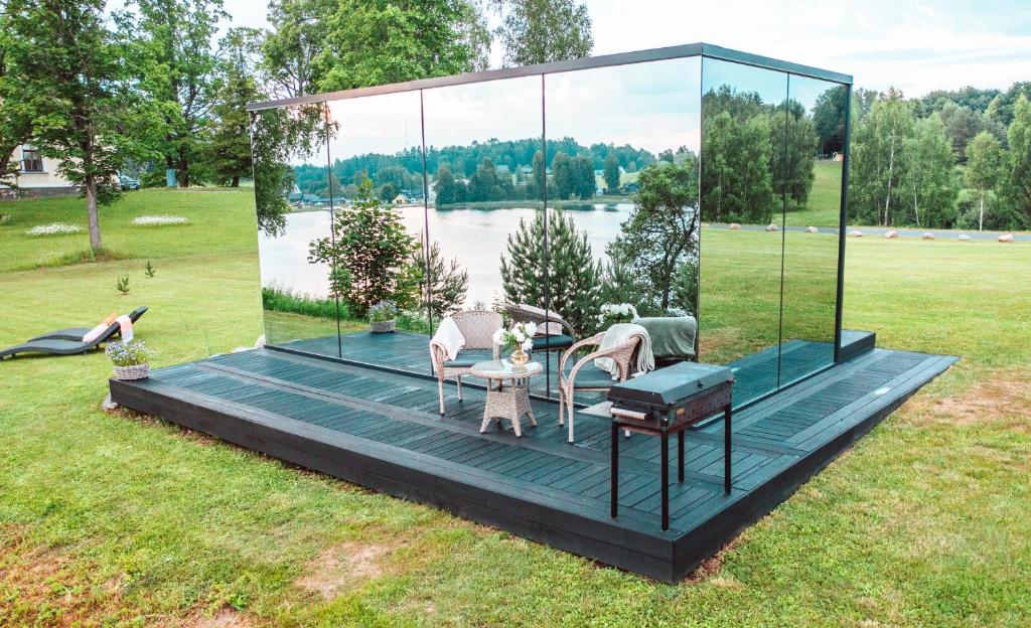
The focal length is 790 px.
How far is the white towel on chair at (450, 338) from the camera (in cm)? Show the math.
Opposite edges: (439, 323), (462, 349)
Real size ~ 30.0 cm
Apparent size = sqrt((462 - 439)**2 + (349 - 323)**2) = 35 px
Depth = focal length * real size / apparent size = 790 * 30.0 / 35 = 677.1 cm
